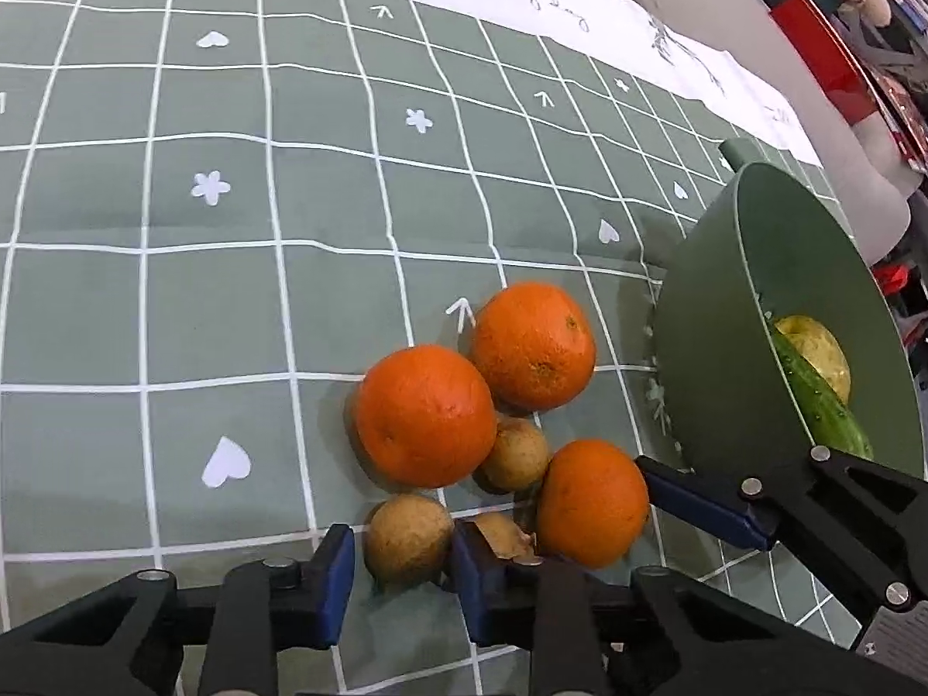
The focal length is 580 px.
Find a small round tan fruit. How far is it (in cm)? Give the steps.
Pixel: (410, 527)
Endpoints: (397, 584), (416, 495)
Apparent size = sqrt((416 - 397)**2 + (584 - 495)**2) = 91 px
Actual size ~ 2.7 cm
Depth = focal length * actual size / apparent size = 580 * 2.7 / 91 = 17.2 cm
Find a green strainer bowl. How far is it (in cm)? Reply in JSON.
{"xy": [767, 247], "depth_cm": 28.0}
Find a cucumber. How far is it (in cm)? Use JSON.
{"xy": [831, 425], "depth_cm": 17.2}
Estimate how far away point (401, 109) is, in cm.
24.5
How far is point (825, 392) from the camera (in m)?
0.18
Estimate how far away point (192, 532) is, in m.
0.15
